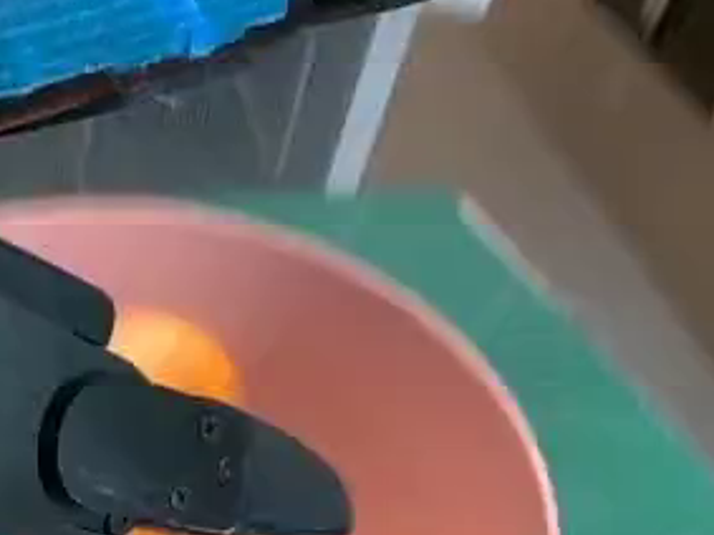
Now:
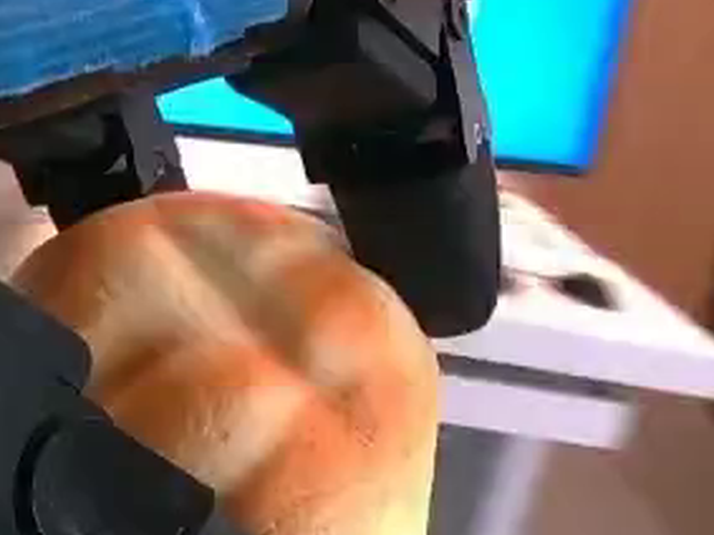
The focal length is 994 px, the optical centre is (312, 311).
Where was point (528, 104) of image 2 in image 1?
out of view
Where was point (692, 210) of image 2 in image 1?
out of view
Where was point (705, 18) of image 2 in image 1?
out of view
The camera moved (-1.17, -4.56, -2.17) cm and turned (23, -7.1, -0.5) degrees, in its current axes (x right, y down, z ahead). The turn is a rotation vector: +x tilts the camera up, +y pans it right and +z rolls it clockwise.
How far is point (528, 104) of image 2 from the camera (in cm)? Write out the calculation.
Match in image 1: out of view, so can't triangulate
Depth by eye ≈ 138.8 cm
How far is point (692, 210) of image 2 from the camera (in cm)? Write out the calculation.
Match in image 1: out of view, so can't triangulate
Depth by eye ≈ 359.0 cm
